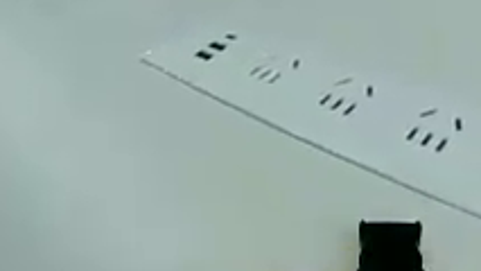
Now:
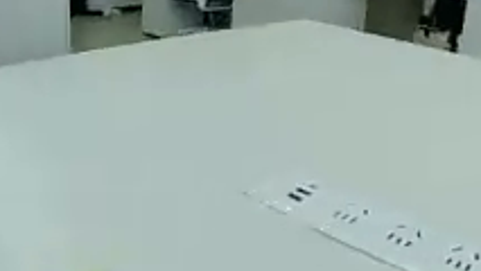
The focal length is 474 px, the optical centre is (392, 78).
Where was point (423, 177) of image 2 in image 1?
[392, 7]
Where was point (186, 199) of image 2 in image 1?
[70, 84]
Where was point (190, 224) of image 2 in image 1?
[64, 117]
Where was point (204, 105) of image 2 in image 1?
out of view
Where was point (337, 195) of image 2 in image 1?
[260, 45]
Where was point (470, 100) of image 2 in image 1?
out of view
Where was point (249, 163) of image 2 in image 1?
[161, 20]
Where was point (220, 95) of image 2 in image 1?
out of view
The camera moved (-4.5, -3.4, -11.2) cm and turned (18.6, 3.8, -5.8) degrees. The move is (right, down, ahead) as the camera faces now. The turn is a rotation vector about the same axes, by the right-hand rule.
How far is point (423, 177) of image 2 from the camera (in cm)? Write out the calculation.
Same point in image 1: (392, 7)
Lens distortion: small
Without the rotation = (392, 7) rotated by (-18.6, -3.8, 5.8) degrees = (360, 161)
Parallax in x = 360 − 423 = -63 px
Pixels from centre = 360 − 392 = -32 px
Depth = (focal length × move right − pixels from centre × move ahead) ÷ parallax = (474 × (-4.5) − (-32) × (-11.2)) ÷ (-63) = (-2133 − 358.4) ÷ (-63) = -2491.4 ÷ (-63) = 39.5 cm
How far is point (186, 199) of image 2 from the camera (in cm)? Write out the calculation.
Same point in image 1: (70, 84)
Lens distortion: too large to triangulate
Estimated depth ≈ 30.3 cm
